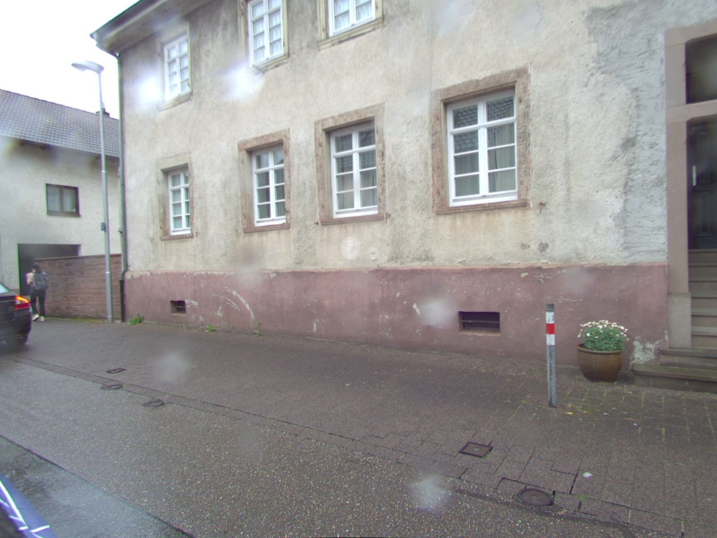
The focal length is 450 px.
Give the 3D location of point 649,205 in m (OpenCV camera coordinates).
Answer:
(3.21, -0.68, 4.93)

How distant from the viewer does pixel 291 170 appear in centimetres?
790

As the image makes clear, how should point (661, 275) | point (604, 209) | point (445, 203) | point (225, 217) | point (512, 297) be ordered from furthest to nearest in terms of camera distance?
point (225, 217) → point (445, 203) → point (512, 297) → point (604, 209) → point (661, 275)

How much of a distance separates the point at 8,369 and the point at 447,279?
22.0 ft

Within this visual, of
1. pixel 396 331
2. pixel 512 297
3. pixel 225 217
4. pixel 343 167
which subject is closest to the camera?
pixel 512 297

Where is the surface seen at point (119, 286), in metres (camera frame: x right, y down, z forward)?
(-6.18, 0.44, 11.56)

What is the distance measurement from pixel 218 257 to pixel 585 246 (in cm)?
680

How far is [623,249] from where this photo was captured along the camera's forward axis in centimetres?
508

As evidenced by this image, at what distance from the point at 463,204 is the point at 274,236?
12.0ft

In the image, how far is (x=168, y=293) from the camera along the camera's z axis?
10097 mm

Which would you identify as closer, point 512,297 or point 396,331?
point 512,297

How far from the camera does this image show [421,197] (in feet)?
21.3

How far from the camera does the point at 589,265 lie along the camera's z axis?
5.21m

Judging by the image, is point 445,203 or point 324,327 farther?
point 324,327

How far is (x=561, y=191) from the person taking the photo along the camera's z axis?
541 cm

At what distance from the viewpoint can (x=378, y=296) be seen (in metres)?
6.87

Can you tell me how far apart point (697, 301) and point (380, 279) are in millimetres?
3880

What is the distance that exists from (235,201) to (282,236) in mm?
1463

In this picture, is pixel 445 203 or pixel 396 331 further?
pixel 396 331

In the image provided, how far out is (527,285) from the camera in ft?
18.4

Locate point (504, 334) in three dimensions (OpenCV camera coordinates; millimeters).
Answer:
(1908, 836, 5858)

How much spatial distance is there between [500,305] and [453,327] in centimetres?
74

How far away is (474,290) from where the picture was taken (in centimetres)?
598
